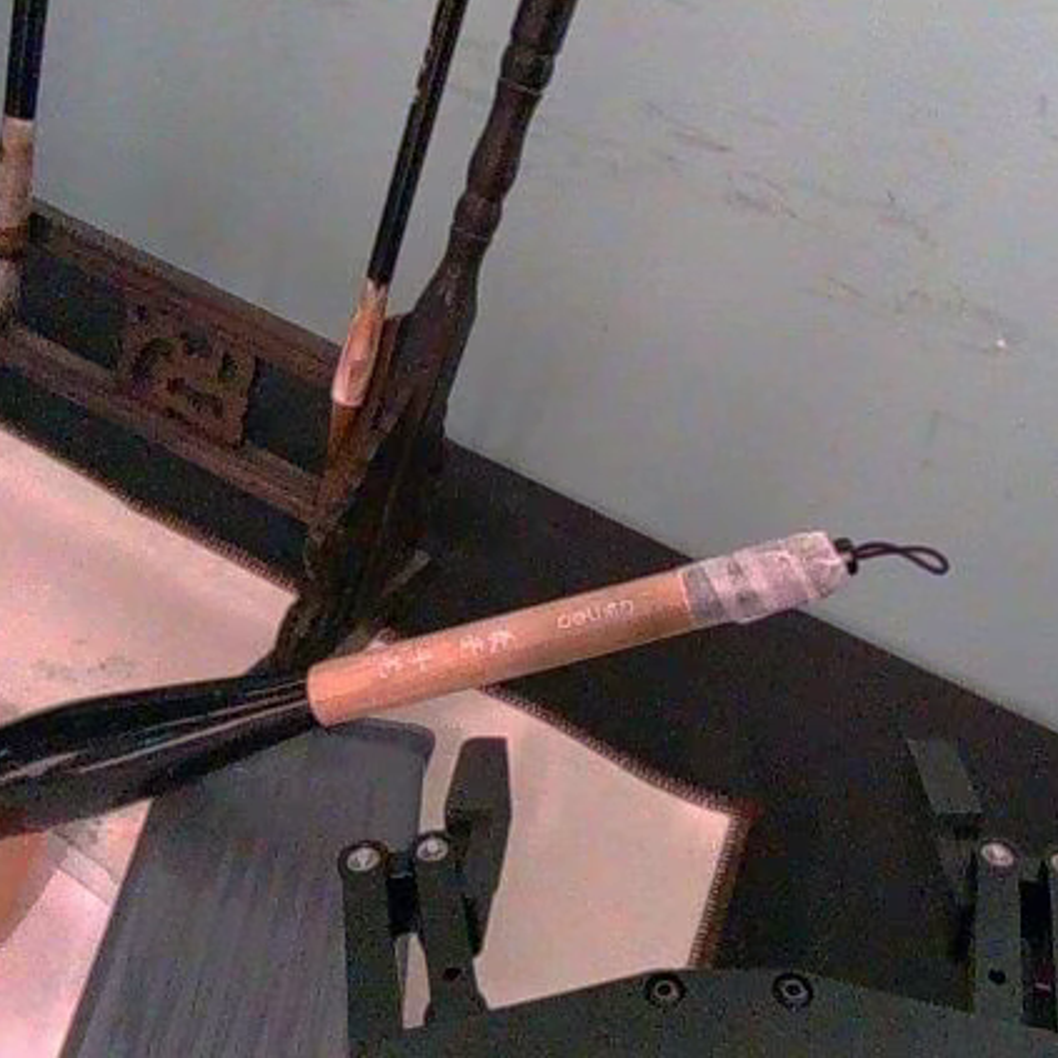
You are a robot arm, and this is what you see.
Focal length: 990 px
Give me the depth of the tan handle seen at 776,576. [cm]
About 20.2 centimetres
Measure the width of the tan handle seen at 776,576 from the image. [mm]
About 13 millimetres
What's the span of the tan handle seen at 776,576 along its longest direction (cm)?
About 11.6 centimetres
